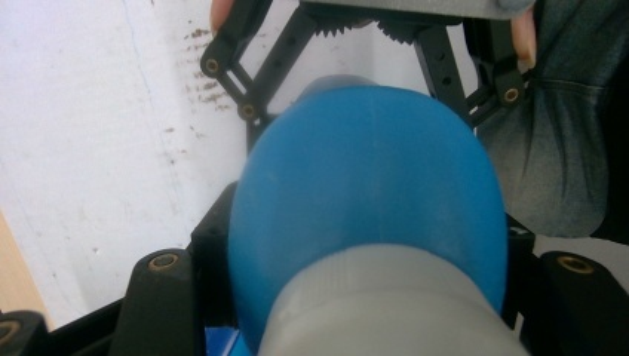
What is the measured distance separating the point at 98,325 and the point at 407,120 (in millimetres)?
80

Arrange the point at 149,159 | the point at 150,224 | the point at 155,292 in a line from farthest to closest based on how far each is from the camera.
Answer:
1. the point at 150,224
2. the point at 149,159
3. the point at 155,292

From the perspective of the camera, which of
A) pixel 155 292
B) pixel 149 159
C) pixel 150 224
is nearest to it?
pixel 155 292

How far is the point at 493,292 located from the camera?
72 millimetres

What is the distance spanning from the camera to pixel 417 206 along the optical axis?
0.07 meters

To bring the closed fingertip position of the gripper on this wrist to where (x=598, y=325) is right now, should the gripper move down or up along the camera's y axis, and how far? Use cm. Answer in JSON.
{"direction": "down", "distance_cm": 1.8}

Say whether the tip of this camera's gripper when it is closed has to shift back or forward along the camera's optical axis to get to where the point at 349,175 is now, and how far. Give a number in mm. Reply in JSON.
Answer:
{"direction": "back", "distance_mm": 43}

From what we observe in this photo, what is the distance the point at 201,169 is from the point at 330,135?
0.28m

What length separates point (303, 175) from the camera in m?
0.07

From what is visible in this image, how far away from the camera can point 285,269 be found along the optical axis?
69 mm

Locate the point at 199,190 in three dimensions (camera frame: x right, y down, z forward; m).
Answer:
(-0.118, 0.012, 0.329)

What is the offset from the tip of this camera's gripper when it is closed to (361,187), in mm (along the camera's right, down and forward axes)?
(0, -5, -44)

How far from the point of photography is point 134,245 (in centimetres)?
35.6

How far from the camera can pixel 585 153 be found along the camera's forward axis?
38.7cm

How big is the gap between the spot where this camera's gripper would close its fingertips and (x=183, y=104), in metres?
0.24

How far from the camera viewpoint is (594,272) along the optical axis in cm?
6.9

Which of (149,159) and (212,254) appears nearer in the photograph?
(212,254)

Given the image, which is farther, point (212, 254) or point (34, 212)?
point (34, 212)

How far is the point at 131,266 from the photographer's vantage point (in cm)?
36.5

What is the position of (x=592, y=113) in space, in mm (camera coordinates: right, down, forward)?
(324, -76, 372)

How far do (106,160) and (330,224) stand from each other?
1.106ft

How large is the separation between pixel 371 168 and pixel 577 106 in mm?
448

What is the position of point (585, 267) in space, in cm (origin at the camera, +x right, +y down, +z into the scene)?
(6.0, 2.0, 7.1)

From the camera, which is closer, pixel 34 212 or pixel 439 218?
pixel 439 218

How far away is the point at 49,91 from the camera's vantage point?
0.31 meters

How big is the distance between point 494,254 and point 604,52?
433 mm

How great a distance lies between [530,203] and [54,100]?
1.819ft
